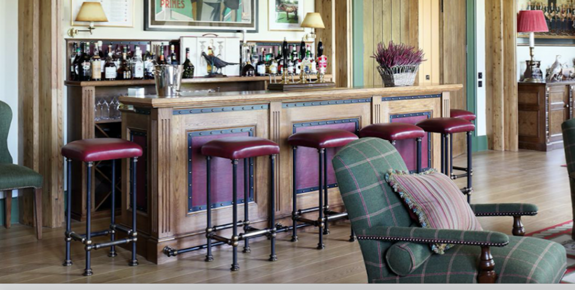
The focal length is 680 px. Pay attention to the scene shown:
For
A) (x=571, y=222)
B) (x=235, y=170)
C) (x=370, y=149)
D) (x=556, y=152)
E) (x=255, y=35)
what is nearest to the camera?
(x=370, y=149)

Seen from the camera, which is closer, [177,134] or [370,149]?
[370,149]

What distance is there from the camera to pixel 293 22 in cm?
730

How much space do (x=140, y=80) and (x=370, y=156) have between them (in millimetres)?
3221

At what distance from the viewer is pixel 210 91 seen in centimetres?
518

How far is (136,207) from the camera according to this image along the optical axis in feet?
15.1

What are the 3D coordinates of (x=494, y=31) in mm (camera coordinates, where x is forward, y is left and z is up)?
(9508, -2882, 1572)

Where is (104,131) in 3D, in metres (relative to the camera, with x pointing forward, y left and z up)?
(5.61, 1.50, 0.11)

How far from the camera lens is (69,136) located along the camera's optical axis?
558 cm

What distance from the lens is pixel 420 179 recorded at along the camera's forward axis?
307cm

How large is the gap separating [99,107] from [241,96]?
163cm

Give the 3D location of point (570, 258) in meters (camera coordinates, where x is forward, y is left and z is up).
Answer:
(4.34, -1.80, -0.72)

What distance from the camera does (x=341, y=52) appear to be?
25.0ft

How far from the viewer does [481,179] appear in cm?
727

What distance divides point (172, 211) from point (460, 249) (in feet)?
6.94

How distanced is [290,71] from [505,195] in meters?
2.33

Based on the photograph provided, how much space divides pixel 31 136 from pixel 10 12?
98 cm

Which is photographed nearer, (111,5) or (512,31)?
(111,5)

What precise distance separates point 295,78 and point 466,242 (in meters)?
3.90

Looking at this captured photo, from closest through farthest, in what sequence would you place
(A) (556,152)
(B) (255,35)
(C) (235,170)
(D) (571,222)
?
(C) (235,170) → (D) (571,222) → (B) (255,35) → (A) (556,152)

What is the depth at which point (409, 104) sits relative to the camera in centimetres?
568

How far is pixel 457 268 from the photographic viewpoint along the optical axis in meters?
2.79
